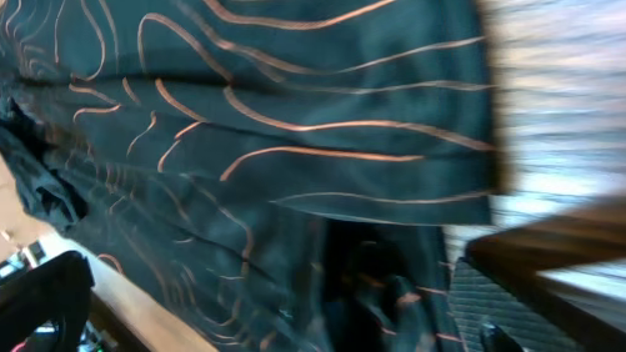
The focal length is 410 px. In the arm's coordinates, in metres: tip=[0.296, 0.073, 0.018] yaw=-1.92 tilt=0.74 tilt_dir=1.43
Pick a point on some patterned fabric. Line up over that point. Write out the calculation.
Patterned fabric: at (230, 45)
Where the gripper would land: (338, 212)
Gap right in the picture ≈ -0.048 m
Gap up in the picture ≈ 0.035 m
Picture right, in the arm's axes = (cos(yaw), sin(yaw)) = (cos(-1.92), sin(-1.92)) = (-0.342, -0.940)
Picture up, in the arm's axes = (-sin(yaw), cos(yaw)) = (0.940, -0.342)
Move = gap right × picture right + gap up × picture up = -0.048 × (-0.342, -0.940) + 0.035 × (0.940, -0.342) = (0.049, 0.033) m
Goal = tip + move = (0.296, 0.073) + (0.049, 0.033) = (0.345, 0.106) m
Distance to move = √(0.049² + 0.033²) = 0.059 m
Lined up before moving (within 0.02 m)? 0.059 ≥ 0.02, so no
